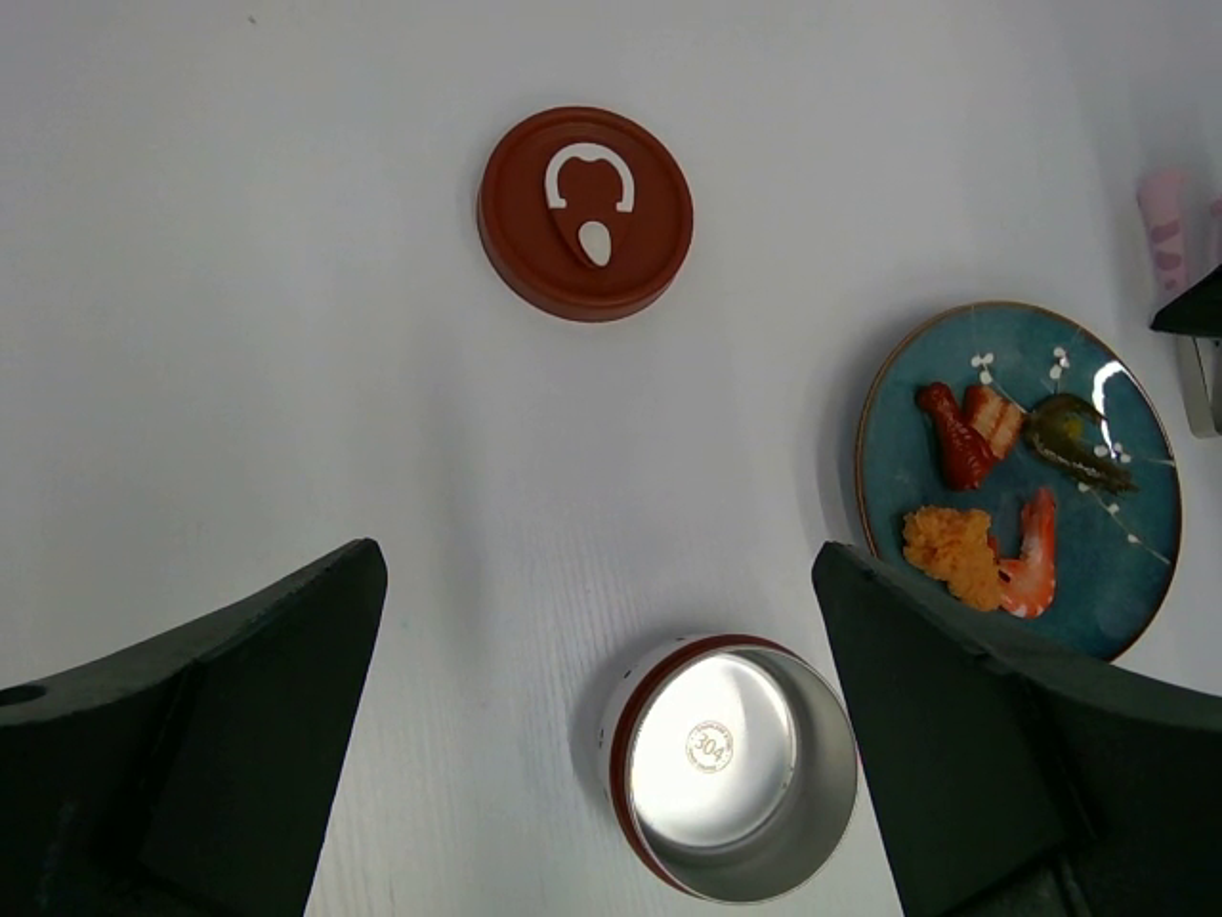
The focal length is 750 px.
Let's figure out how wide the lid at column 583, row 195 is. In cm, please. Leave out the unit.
11
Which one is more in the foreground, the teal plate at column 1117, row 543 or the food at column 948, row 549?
food
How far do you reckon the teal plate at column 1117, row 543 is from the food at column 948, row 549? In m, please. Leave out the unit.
0.14
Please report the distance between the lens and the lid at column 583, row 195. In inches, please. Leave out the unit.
15
